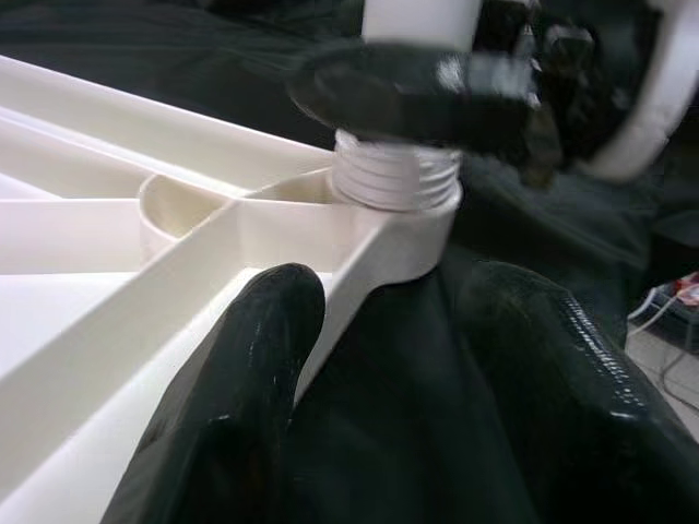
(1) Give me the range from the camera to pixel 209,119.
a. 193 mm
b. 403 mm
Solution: a. 193 mm
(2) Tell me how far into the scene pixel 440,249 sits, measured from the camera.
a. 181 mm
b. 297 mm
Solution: a. 181 mm
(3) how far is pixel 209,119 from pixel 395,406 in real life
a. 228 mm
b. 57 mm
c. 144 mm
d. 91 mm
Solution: c. 144 mm
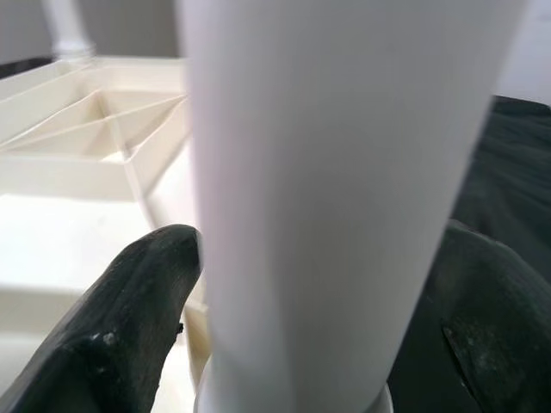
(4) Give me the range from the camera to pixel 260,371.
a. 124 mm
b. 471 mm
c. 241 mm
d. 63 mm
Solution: d. 63 mm
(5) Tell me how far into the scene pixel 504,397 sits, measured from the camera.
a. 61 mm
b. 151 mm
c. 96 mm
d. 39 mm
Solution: a. 61 mm
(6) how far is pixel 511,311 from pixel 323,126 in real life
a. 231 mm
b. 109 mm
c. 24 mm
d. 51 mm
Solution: d. 51 mm
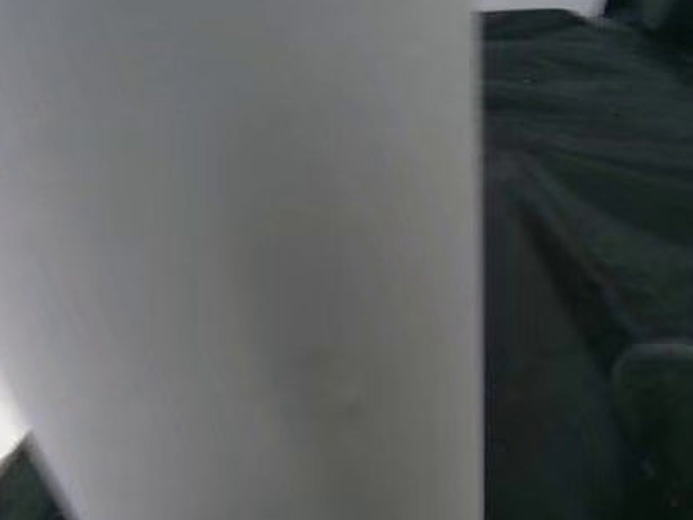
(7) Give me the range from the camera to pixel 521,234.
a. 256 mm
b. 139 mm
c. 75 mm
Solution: a. 256 mm
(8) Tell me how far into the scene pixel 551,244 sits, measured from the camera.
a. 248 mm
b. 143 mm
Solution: a. 248 mm
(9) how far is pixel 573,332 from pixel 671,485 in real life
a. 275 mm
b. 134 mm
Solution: b. 134 mm
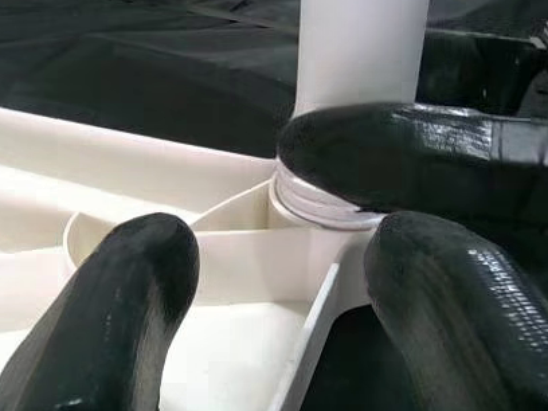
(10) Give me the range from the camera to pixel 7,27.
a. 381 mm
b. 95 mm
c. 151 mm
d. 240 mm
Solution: a. 381 mm
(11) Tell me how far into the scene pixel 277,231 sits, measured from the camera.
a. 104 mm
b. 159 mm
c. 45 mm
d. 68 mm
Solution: b. 159 mm
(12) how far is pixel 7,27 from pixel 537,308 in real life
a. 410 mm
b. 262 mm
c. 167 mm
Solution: a. 410 mm
